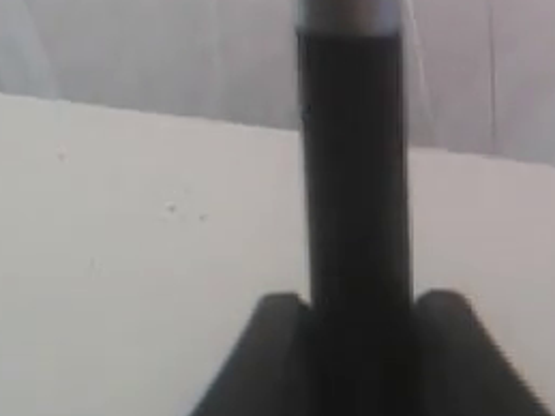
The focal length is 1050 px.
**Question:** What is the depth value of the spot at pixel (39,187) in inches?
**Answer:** ~25 inches

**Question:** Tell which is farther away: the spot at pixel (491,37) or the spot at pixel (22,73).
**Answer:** The spot at pixel (22,73)

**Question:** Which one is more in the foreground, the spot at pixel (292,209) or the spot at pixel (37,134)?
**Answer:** The spot at pixel (292,209)

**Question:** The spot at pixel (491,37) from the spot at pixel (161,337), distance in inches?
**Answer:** ~11 inches

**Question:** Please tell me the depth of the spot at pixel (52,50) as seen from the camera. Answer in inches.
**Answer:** ~33 inches

